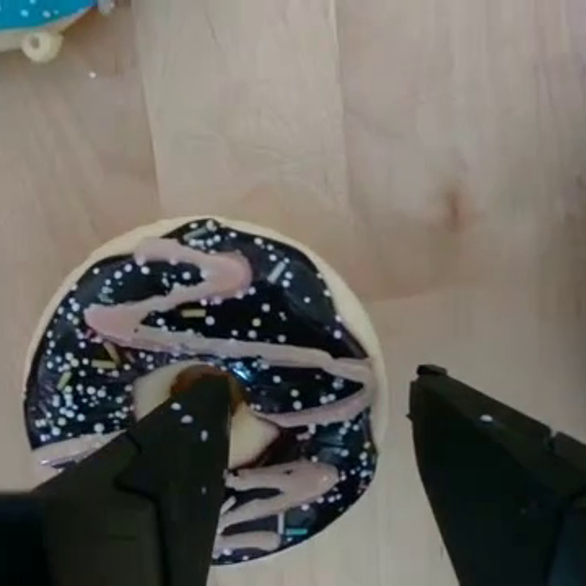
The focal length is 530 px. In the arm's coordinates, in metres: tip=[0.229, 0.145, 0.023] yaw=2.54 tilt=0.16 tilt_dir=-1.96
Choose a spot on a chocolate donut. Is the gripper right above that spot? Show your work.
Chocolate donut: at (300, 319)
Going straight down, the gripper lands at: (318, 379)
Error right in the image ~ -0.004 m
Error up in the image ~ 0.013 m
Image right, in the arm's axes = (cos(yaw), sin(yaw)) = (cos(2.54), sin(2.54)) = (-0.824, 0.566)
Image up, in the arm's axes = (-sin(yaw), cos(yaw)) = (-0.566, -0.824)
Move = error right * image right + error up * image up = -0.004 * (-0.824, 0.566) + 0.013 * (-0.566, -0.824) = (-0.004, -0.013) m
Target = tip + move = (0.229, 0.145) + (-0.004, -0.013) = (0.225, 0.132) m
Distance to move = sqrt((-0.004)**2 + (-0.013)**2) = 0.014 m
Lined up (within 0.02 m)? 0.014 < 0.02, so yes
